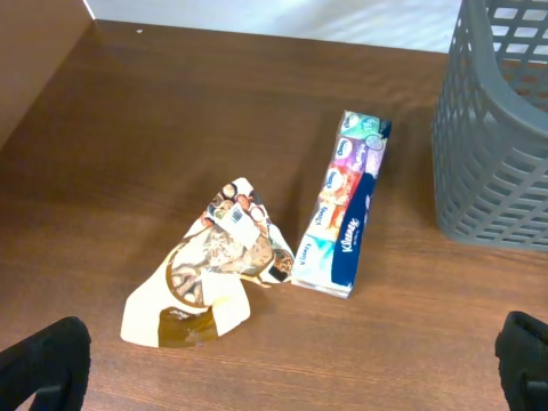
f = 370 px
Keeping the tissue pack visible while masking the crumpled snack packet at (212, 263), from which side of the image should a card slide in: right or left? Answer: left
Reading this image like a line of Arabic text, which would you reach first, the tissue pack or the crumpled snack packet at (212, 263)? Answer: the tissue pack
